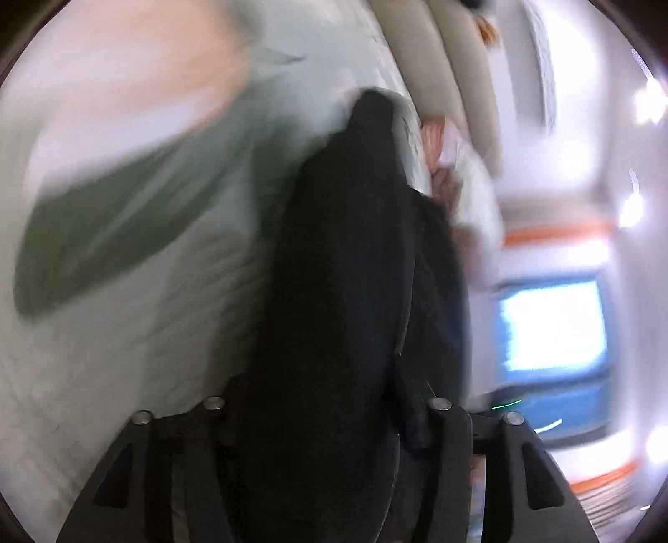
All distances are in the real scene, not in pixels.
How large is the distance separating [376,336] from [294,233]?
59mm

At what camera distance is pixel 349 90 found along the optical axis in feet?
0.938

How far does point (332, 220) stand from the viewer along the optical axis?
114mm

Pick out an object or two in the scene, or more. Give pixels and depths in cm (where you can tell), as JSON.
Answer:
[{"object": "padded headboard", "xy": [439, 63]}, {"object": "large black jacket", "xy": [342, 293], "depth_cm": 9.8}, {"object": "bright window", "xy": [551, 326]}]

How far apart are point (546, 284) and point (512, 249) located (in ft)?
1.702

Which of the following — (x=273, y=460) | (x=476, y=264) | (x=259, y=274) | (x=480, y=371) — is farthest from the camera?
(x=480, y=371)

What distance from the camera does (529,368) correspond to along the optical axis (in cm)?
177.6

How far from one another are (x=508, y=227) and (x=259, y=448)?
2.747 m

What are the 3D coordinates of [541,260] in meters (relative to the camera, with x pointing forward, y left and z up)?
(1.827, -2.034, 0.228)

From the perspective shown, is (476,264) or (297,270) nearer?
(297,270)

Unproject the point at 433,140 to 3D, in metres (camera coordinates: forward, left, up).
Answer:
(1.314, -0.651, 0.888)

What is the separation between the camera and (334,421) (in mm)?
75

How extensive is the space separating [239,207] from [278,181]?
37mm

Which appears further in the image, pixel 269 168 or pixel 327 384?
pixel 269 168

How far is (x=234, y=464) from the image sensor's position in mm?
61

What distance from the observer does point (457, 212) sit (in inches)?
41.71

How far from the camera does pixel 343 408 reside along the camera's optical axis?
78mm

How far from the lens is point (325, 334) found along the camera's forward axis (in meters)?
0.090
